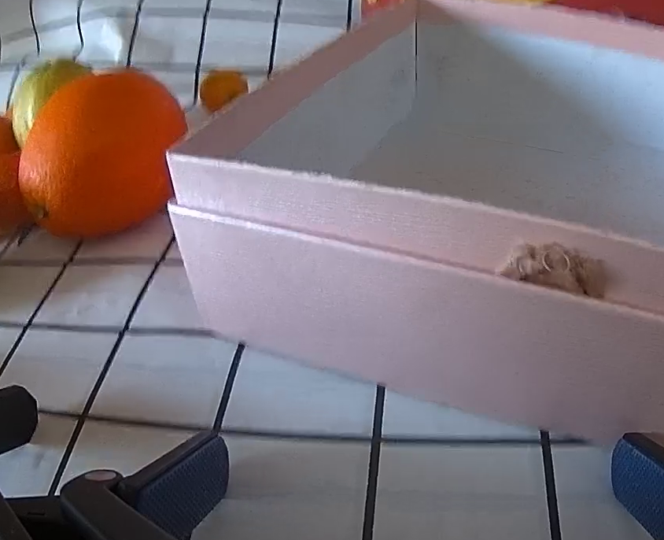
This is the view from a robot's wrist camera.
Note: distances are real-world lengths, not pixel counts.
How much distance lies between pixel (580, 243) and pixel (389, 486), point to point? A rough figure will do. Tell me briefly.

~8 cm

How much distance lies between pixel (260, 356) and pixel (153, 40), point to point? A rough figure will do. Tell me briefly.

~26 cm

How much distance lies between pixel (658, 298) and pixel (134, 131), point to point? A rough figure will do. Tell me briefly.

~19 cm

